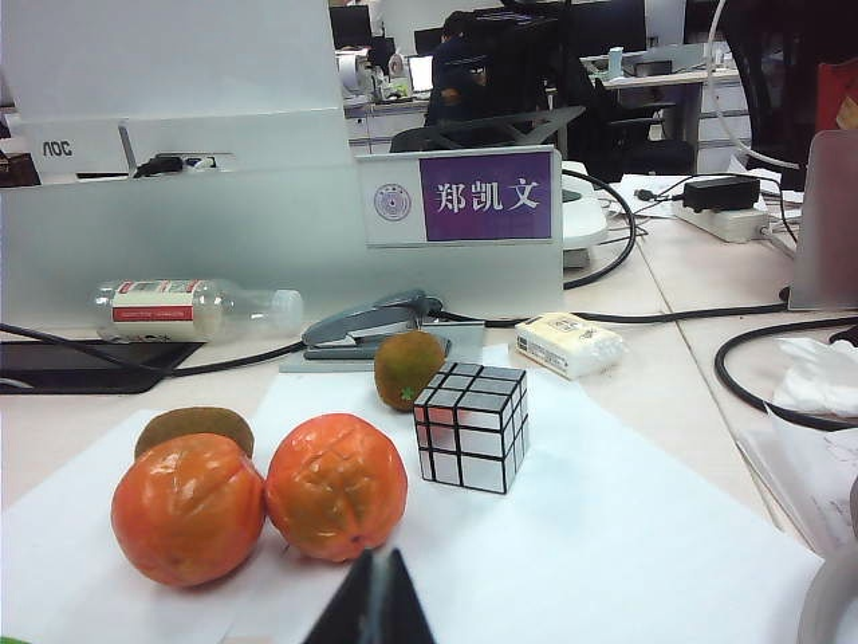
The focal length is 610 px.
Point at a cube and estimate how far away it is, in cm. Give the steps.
Position in the image: (472, 405)
Endpoints: (464, 486), (478, 365)
Size in the image = √((478 - 464)² + (486 - 365)²) = 122 px
True size ≈ 7.8 cm
Depth = focal length × true size / size in the image = 610 × 7.8 / 122 = 39.0 cm
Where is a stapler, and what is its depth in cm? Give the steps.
Position in the image: (350, 334)
Endpoints: (305, 352), (440, 307)
Size in the image = √((440 - 305)² + (352 - 307)²) = 142 px
True size ≈ 13.9 cm
Depth = focal length × true size / size in the image = 610 × 13.9 / 142 = 59.7 cm
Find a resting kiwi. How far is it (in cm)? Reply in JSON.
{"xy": [182, 421], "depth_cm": 38.1}
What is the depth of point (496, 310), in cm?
61.7
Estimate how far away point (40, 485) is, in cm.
42.9
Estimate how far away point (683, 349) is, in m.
0.526
